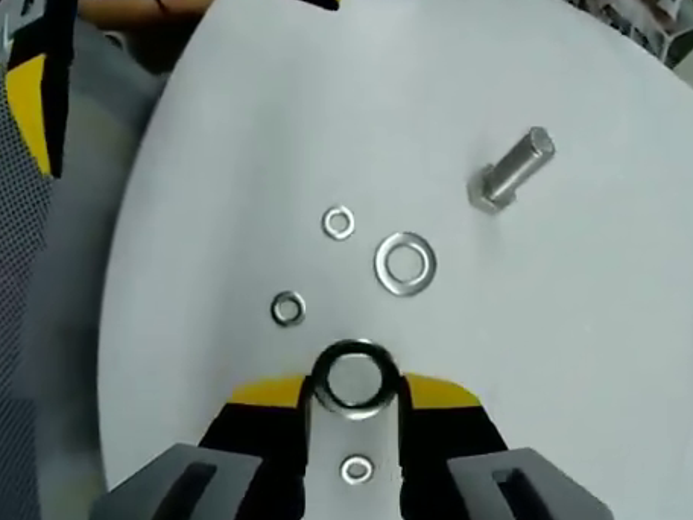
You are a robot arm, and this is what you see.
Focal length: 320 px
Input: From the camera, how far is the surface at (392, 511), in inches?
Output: ~6.0 in.
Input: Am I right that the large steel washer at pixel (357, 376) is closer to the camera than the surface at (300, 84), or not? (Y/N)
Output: Y.
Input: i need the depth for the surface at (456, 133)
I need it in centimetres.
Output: ~20.5 cm.
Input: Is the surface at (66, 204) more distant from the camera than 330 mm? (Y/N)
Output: N.
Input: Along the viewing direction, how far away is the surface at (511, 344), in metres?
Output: ~0.177 m.
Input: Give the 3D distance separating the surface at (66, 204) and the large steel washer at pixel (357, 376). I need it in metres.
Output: ~0.216 m.
